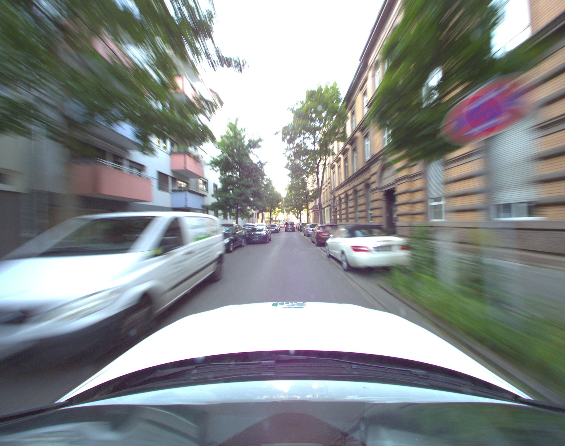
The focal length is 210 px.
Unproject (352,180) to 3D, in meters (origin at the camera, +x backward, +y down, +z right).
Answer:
(-21.39, -4.15, 6.70)

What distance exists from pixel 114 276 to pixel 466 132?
456cm

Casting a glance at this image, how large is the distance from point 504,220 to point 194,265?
8.72 metres

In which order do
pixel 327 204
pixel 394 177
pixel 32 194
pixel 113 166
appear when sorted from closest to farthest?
pixel 32 194 → pixel 113 166 → pixel 394 177 → pixel 327 204

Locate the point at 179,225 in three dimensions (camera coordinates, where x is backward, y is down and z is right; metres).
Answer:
(-4.21, 0.08, -2.13)

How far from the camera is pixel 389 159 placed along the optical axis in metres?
4.07

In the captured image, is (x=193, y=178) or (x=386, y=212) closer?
(x=386, y=212)

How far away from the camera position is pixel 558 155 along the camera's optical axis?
200 inches

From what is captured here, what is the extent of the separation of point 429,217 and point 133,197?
554 inches

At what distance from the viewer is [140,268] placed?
112 inches

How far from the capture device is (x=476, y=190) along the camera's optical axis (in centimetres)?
723

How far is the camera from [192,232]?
4.50 meters

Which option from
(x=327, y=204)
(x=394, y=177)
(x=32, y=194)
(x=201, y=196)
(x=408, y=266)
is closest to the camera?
(x=408, y=266)

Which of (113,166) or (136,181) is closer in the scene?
(113,166)

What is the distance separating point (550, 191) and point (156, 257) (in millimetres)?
8872

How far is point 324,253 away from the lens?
34.8 feet

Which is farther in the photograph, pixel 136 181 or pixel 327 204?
pixel 327 204

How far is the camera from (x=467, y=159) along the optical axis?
7.68m

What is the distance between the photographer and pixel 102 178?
8.14m

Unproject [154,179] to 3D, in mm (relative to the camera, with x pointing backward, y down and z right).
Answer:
(-13357, -2646, -8322)

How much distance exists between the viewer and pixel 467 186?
25.2ft

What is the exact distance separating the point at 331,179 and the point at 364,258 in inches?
1102

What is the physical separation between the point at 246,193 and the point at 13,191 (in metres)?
11.6
